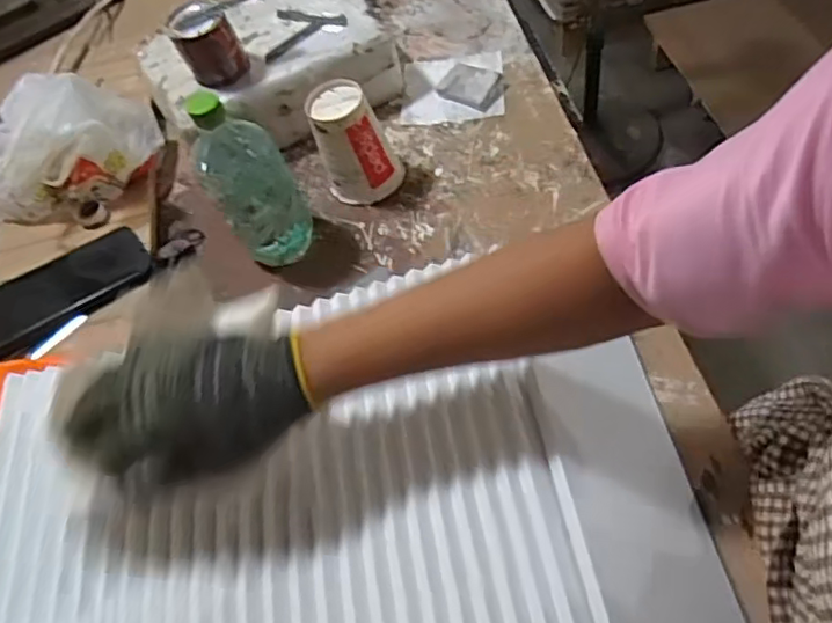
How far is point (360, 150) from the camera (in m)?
0.738
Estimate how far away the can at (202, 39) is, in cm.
79.0
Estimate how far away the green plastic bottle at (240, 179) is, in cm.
70.2
